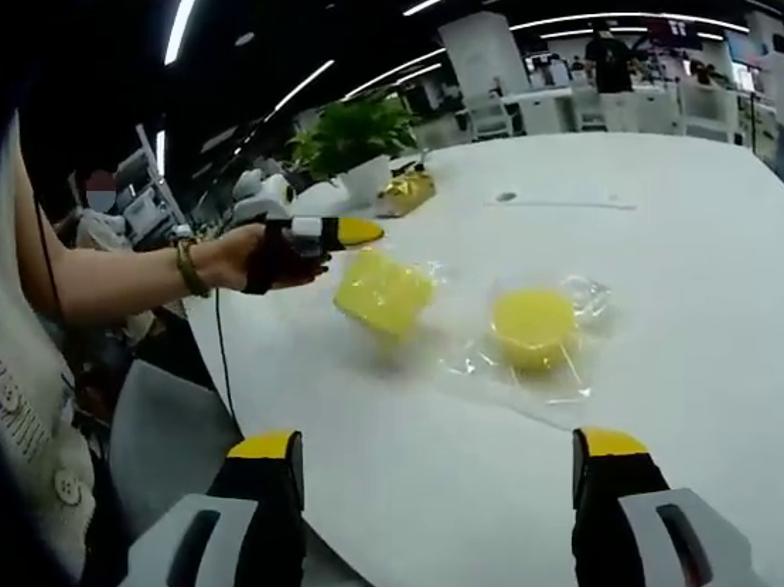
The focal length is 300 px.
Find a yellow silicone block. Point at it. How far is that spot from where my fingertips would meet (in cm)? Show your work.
Where the fingertips would meet: pixel (460, 425), depth ≈ 12.8 cm
Yellow silicone block: pixel (382, 293), depth ≈ 31.2 cm
Forward = object depth − fingertip depth = 31.2 − 12.8 = 18.4 cm
Right of the fingertips ≈ -6.7 cm
Down from the fingertips ≈ -6.6 cm
Total distance = √(forward² + right² + down²) = √(18.4² + (-6.7)² + (-6.6)²) = 20.7 cm
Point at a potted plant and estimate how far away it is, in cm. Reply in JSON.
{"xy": [357, 135], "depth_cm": 68.8}
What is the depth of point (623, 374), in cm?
21.6
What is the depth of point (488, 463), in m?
0.205
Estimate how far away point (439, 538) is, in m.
0.169
